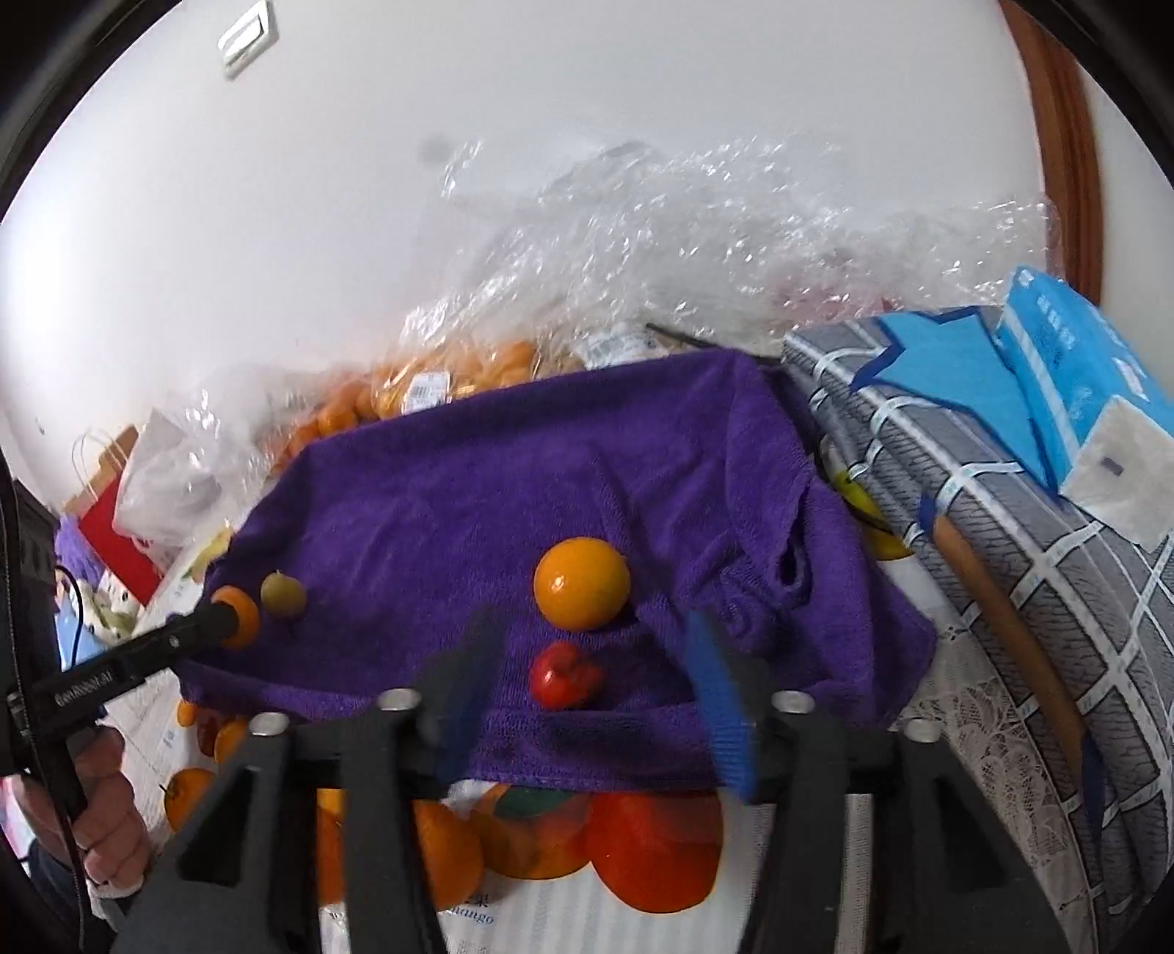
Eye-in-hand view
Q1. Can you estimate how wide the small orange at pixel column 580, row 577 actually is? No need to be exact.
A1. 3 cm.

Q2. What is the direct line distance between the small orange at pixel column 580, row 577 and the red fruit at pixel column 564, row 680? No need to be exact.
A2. 4 cm.

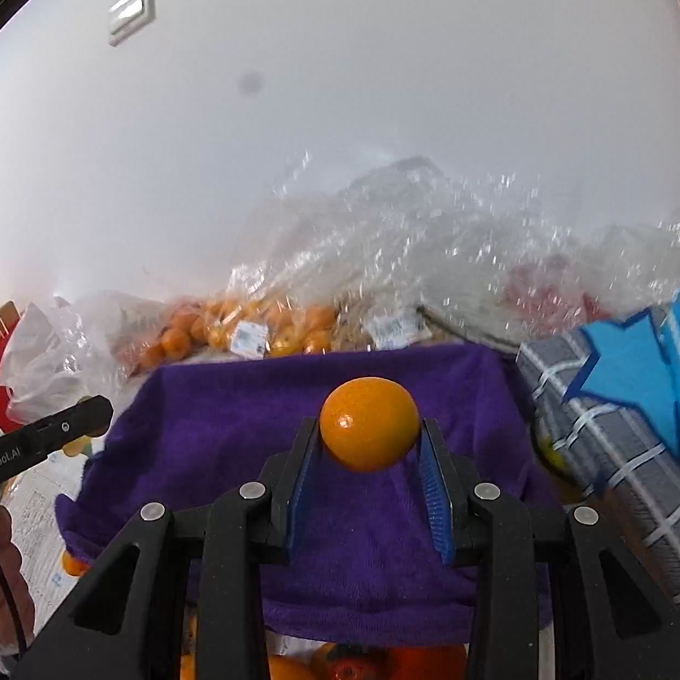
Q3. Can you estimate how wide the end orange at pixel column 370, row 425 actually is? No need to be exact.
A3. 3 cm.

